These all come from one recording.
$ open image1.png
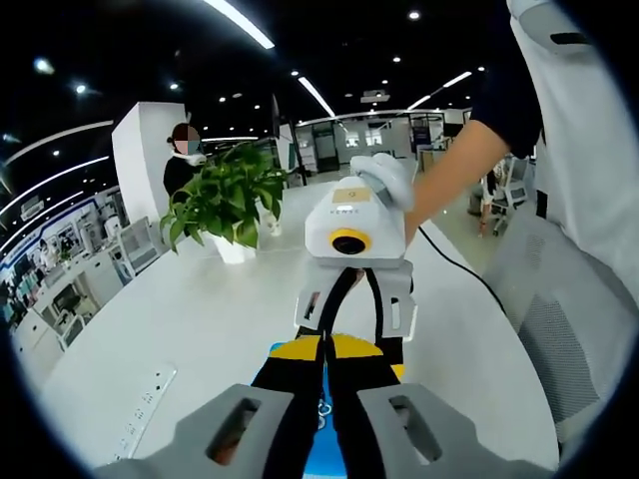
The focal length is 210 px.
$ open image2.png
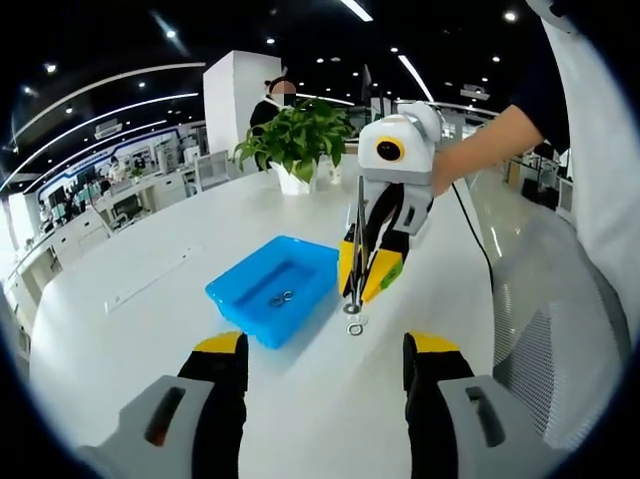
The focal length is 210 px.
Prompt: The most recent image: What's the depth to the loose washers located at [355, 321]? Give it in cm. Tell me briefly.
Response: Close to 26 centimeters.

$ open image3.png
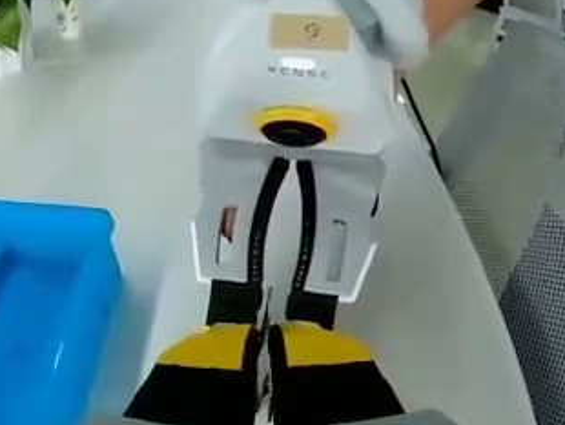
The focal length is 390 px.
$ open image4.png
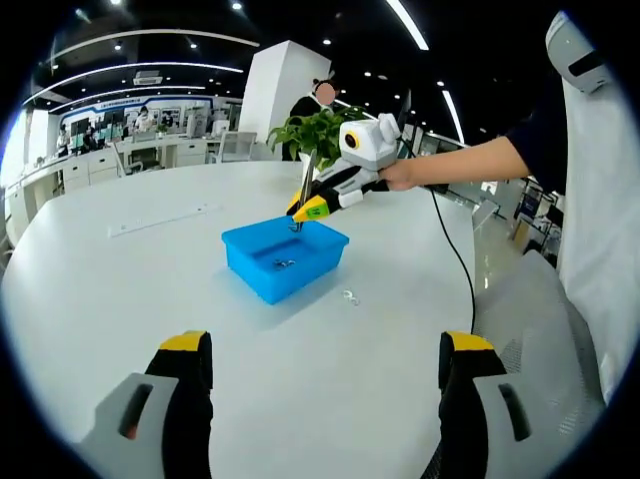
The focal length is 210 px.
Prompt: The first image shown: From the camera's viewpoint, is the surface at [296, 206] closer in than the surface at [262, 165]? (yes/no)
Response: No.

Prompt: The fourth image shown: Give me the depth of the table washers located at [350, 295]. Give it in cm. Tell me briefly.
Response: 30 centimeters from the camera.

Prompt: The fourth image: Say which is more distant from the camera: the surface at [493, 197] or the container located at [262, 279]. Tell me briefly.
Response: The surface at [493, 197] lies farther out.

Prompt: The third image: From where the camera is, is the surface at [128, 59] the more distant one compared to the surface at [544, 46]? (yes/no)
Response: Yes.

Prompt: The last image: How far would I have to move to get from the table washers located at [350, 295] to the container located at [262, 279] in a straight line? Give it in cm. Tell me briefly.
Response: Around 13 centimeters, point to point.

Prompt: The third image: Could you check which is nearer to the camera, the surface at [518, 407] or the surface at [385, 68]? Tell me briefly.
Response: I'd say the surface at [385, 68].

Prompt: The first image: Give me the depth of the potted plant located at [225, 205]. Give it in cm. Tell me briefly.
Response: About 48 centimeters.

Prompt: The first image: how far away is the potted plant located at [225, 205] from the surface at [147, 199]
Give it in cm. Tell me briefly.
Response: ~283 centimeters

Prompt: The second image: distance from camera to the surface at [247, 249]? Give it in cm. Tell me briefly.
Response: Depth: 42 centimeters.

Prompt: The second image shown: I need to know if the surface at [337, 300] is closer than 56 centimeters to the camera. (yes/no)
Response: Yes.

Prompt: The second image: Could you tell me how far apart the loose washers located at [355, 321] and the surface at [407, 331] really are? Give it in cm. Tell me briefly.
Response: I'd say 7 centimeters.

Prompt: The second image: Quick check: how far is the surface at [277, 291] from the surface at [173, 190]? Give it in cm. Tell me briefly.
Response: roughly 252 centimeters

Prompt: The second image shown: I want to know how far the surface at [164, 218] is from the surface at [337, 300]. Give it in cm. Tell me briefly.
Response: Somewhere around 76 centimeters.

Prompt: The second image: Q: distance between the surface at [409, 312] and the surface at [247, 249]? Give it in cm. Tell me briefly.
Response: Around 33 centimeters.

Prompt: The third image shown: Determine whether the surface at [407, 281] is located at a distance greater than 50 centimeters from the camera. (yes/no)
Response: No.

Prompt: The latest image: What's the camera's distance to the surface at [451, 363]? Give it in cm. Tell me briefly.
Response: Close to 7 centimeters.

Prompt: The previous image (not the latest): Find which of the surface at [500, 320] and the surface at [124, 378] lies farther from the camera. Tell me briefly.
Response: The surface at [500, 320].

